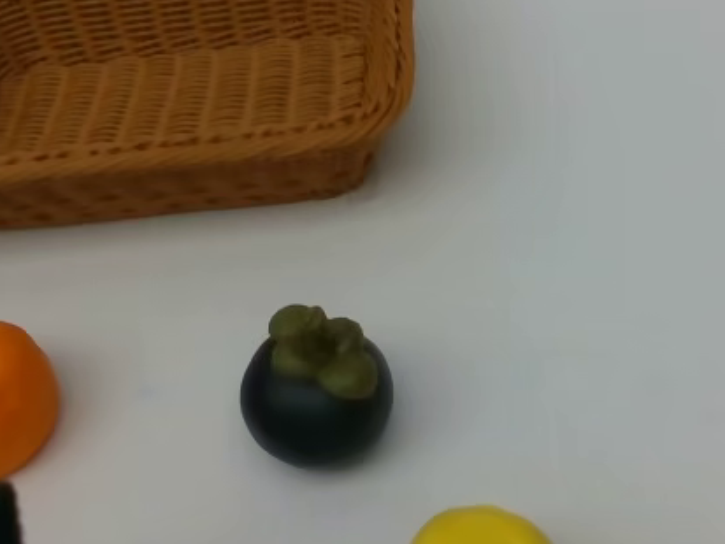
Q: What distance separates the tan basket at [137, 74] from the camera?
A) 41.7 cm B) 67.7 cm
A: B
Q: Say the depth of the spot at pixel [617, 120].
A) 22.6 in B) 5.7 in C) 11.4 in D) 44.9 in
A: A
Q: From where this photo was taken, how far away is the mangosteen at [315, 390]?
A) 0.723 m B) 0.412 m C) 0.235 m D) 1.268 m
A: B
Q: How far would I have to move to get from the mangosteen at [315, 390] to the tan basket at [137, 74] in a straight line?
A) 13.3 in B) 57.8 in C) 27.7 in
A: A
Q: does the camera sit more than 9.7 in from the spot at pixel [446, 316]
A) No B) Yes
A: B
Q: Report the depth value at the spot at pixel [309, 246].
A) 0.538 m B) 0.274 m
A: A
